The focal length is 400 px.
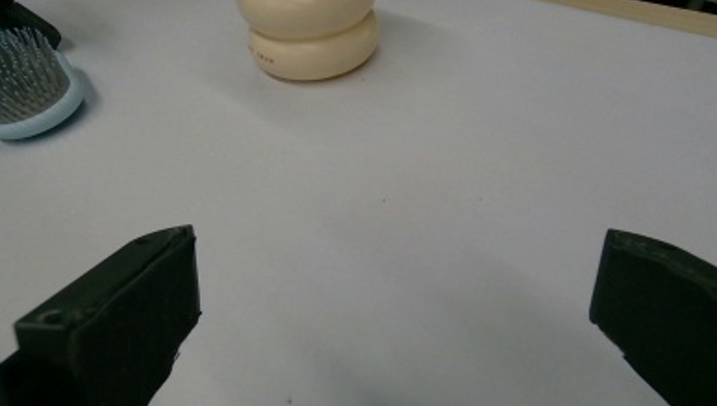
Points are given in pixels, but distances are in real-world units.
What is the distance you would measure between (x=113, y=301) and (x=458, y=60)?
0.30 metres

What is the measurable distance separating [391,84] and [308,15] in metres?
0.07

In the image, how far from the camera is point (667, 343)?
0.07m

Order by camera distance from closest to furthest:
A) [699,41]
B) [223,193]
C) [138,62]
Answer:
[223,193] < [699,41] < [138,62]

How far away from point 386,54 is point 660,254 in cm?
28.0

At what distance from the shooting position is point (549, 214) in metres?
0.20

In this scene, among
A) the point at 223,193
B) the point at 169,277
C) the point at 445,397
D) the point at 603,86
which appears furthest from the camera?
the point at 603,86

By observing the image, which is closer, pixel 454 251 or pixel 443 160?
pixel 454 251

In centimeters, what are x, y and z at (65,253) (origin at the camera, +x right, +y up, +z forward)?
(-15.6, -2.7, 21.1)

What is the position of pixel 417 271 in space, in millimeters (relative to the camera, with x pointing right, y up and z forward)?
(27, -32, 187)

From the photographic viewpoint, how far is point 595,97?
0.870 ft

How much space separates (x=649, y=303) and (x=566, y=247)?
11.8 centimetres

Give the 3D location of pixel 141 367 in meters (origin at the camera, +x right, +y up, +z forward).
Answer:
(-0.036, -0.027, 0.065)

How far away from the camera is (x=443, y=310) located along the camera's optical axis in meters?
0.17

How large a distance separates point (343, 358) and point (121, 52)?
1.165 feet

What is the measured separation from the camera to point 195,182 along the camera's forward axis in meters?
0.24

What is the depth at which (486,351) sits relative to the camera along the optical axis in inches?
6.28

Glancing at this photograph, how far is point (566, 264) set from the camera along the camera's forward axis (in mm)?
183

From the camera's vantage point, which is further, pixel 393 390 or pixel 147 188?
pixel 147 188

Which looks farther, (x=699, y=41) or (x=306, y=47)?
(x=699, y=41)

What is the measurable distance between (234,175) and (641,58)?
0.30 meters

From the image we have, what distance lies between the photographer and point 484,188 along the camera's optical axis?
0.22m

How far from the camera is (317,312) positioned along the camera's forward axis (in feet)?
0.58
